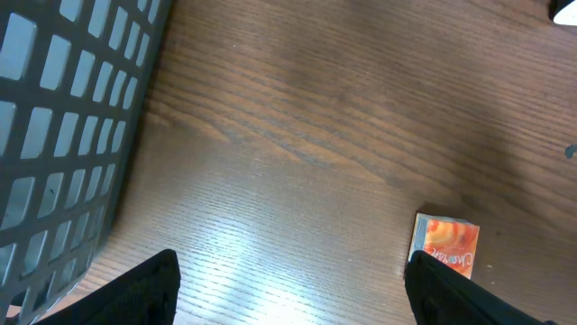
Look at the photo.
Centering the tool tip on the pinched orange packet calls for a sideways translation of 14 cm to the right.
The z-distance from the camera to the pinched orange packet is 27 cm.
